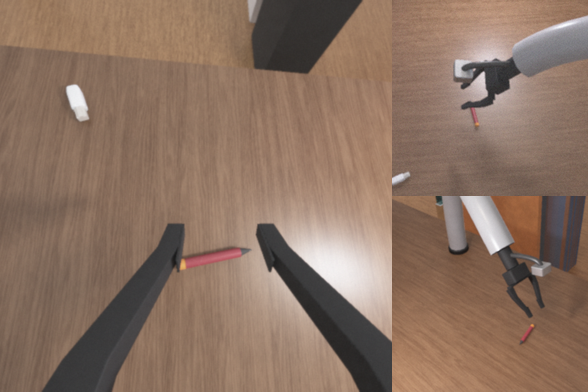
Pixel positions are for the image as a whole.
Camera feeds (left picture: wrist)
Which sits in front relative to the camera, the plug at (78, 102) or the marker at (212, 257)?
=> The marker
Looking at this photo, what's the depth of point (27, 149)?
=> Approx. 9.6 inches
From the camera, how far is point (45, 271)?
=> Approx. 8.5 inches
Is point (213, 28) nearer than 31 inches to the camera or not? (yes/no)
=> No
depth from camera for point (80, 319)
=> Approx. 8.1 inches
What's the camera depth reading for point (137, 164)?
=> Approx. 9.8 inches
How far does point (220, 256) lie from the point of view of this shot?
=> Approx. 8.5 inches
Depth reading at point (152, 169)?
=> Approx. 9.7 inches
